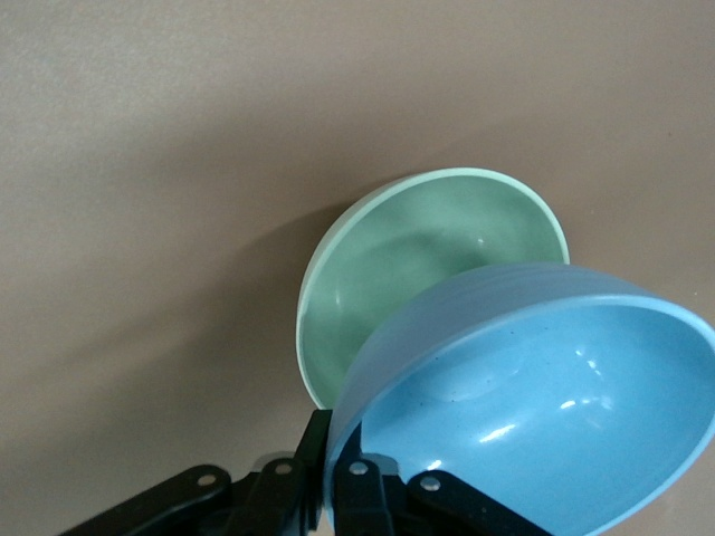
3D dist pixel <600, 439> to the green bowl at <412, 251> = 120 millimeters
depth reading for the blue bowl at <536, 402> = 175 millimeters
the green bowl at <412, 251> z-depth = 233 millimeters
depth to pixel <125, 302> = 201 millimeters
